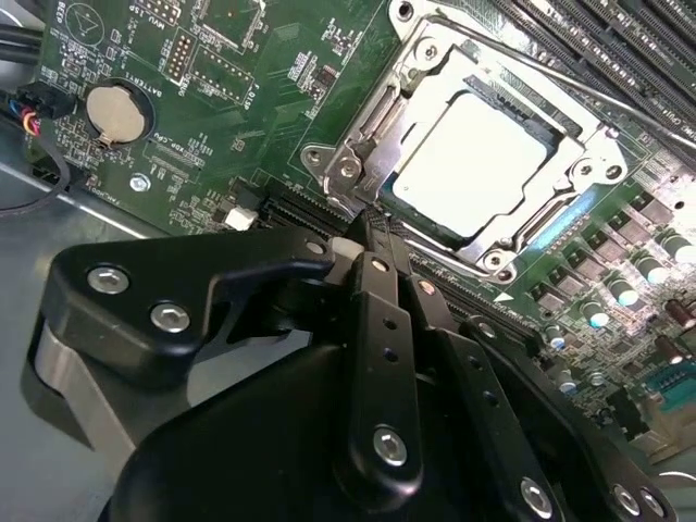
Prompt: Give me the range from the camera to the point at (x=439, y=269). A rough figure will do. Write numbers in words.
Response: Eighteen centimetres.

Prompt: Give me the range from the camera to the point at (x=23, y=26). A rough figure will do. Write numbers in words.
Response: Fifteen centimetres.

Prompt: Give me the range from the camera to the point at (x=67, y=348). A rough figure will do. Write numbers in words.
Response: Seven centimetres.

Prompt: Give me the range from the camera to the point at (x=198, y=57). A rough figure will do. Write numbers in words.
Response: Fourteen centimetres.

